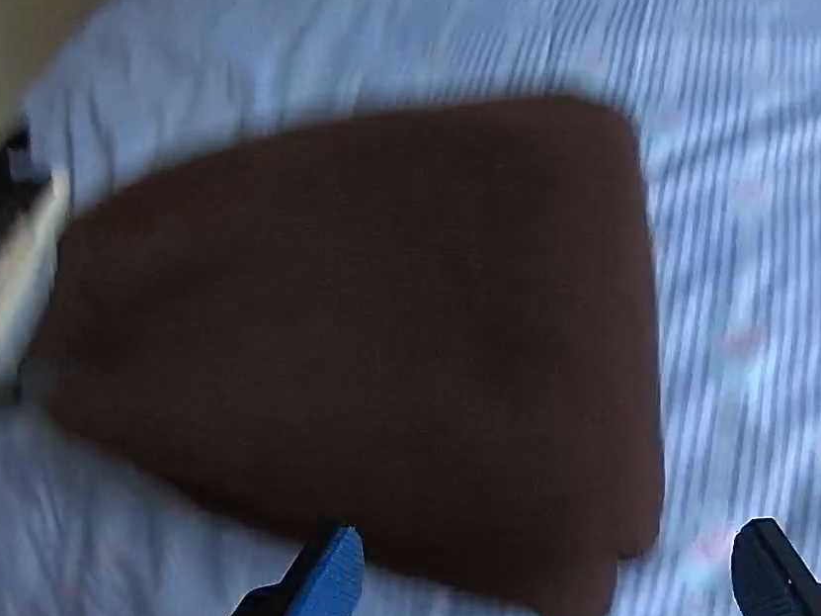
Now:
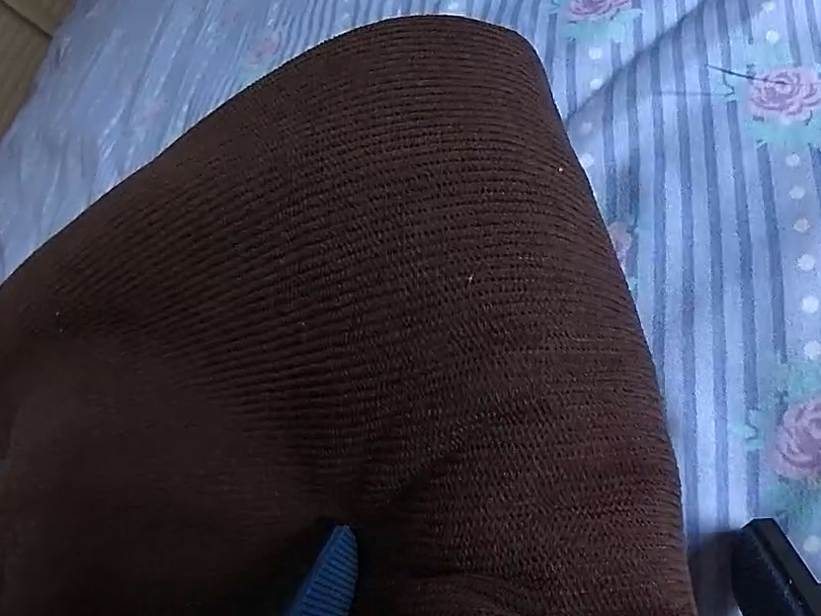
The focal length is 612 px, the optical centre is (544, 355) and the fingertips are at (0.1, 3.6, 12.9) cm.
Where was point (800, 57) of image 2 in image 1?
[765, 178]
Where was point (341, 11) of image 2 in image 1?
[502, 64]
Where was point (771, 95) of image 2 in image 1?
[747, 190]
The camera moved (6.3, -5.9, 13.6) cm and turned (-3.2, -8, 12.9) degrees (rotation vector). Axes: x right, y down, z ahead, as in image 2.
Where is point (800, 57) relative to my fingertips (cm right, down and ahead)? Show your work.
Match in image 1: (765, 178)
Lens distortion: too large to triangulate
Depth ≈ 13.5 cm
Right of the camera ≈ 6.6 cm
Down from the camera ≈ -7.7 cm
Offset = (right, down, depth) − fingertips = (6.6, -7.7, 13.5) − (0.1, 3.6, 12.9) = (6.5, -11.3, 0.6) cm
Between the fingers? no
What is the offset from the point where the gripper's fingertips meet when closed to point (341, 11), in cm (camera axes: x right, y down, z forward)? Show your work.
Match in image 1: (502, 64)
Lens distortion: too large to triangulate
Depth ≈ 21.4 cm
Right of the camera ≈ -8.4 cm
Down from the camera ≈ -14.2 cm
Offset = (right, down, depth) − fingertips = (-8.4, -14.2, 21.4) − (0.1, 3.6, 12.9) = (-8.5, -17.8, 8.5) cm
Between the fingers? no
